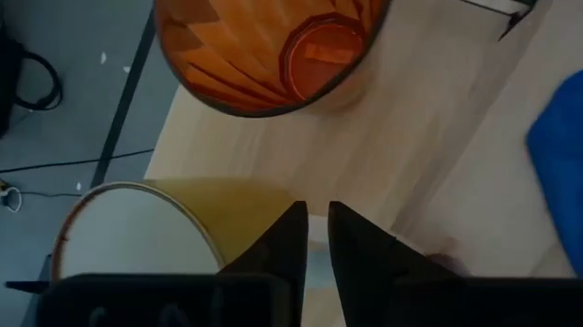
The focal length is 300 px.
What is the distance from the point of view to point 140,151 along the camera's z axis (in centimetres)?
161.4

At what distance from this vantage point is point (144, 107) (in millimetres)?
1591

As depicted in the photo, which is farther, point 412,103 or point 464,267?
point 464,267

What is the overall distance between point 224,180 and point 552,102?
0.312 m

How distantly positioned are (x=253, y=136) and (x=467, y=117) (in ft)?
0.743

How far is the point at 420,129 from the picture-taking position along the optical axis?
0.191 metres

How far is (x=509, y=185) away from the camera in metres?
0.299

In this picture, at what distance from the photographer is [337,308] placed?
0.212m

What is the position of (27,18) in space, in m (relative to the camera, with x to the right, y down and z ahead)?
(-1.606, -0.886, 1.843)

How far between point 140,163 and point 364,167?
5.416 feet

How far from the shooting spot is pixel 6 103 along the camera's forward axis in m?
1.924

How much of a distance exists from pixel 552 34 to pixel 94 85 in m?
1.995

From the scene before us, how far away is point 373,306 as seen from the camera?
0.214 ft

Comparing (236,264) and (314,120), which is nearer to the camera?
(236,264)

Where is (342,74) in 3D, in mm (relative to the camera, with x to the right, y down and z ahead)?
(15, -27, 91)

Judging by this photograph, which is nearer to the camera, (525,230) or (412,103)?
(412,103)

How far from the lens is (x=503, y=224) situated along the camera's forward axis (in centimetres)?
30.3
